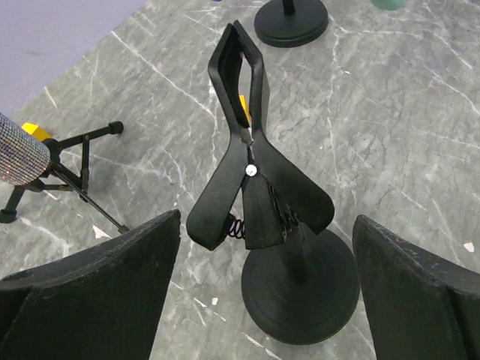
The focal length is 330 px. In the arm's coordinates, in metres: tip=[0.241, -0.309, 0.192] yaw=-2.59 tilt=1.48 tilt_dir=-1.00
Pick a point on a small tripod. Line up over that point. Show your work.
Small tripod: at (75, 183)
Going straight down, the gripper lands at: (265, 219)
Offset right in the picture ~ -0.250 m
Offset up in the picture ~ 0.130 m
Picture right, in the arm's axes = (cos(yaw), sin(yaw)) = (cos(-2.59), sin(-2.59)) = (-0.852, -0.524)
Picture up, in the arm's axes = (-sin(yaw), cos(yaw)) = (0.524, -0.852)
Move = offset right * picture right + offset up * picture up = -0.250 * (-0.852, -0.524) + 0.130 * (0.524, -0.852) = (0.281, 0.020) m
Target = tip + move = (0.241, -0.309) + (0.281, 0.020) = (0.522, -0.289) m
Length of the move = sqrt(0.281**2 + 0.020**2) = 0.282 m
Lined up before moving (within 0.02 m)? 0.282 >= 0.02, so no
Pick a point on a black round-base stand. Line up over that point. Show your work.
Black round-base stand: at (292, 20)
Going straight down, the gripper lands at: (265, 219)
Offset right in the picture ~ 0.000 m
Offset up in the picture ~ 0.404 m
Picture right, in the arm's axes = (cos(yaw), sin(yaw)) = (cos(-2.59), sin(-2.59)) = (-0.852, -0.524)
Picture up, in the arm's axes = (-sin(yaw), cos(yaw)) = (0.524, -0.852)
Move = offset right * picture right + offset up * picture up = 0.000 * (-0.852, -0.524) + 0.404 * (0.524, -0.852) = (0.212, -0.344) m
Target = tip + move = (0.241, -0.309) + (0.212, -0.344) = (0.453, -0.653) m
Length of the move = sqrt(0.212**2 + (-0.344)**2) = 0.404 m
Lined up before moving (within 0.02 m)? 0.404 >= 0.02, so no
